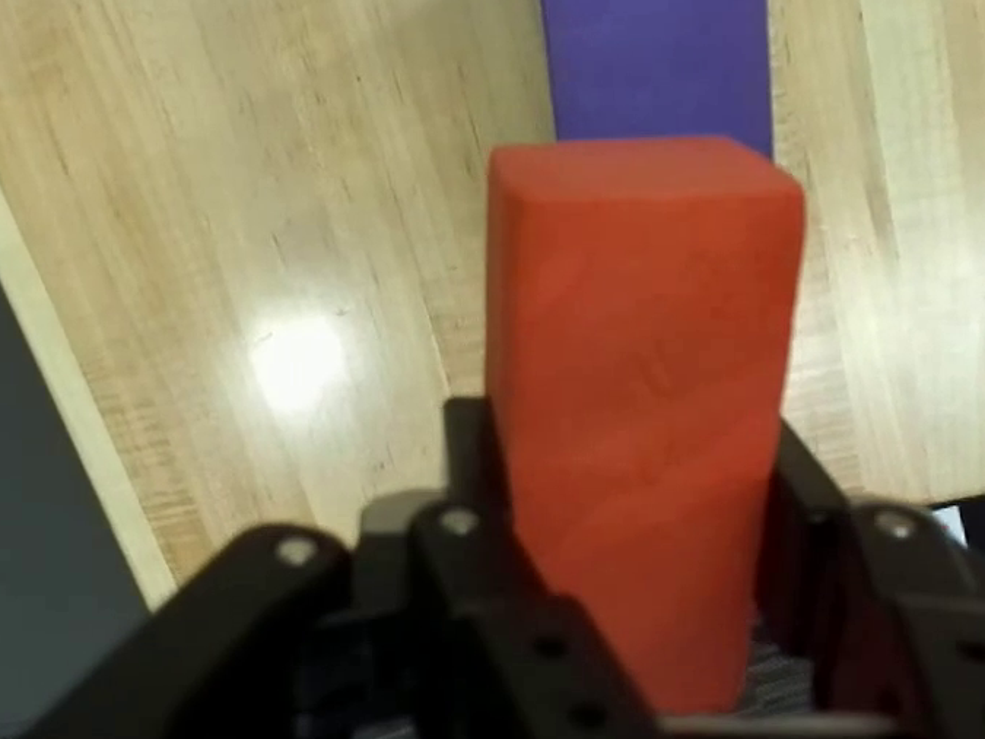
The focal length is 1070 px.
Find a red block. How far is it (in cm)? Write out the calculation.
Position in the image: (648, 224)
Edges: (496, 421), (779, 426)
Span in pixels = sqrt((779 - 496)^2 + (426 - 421)^2) = 283 px
Real span ≈ 3.6 cm
Distance = focal length * real span / span in pixels = 1070 * 3.6 / 283 = 13.6 cm
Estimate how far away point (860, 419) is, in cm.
44.7
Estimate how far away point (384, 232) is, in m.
0.44
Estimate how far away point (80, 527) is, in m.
1.74
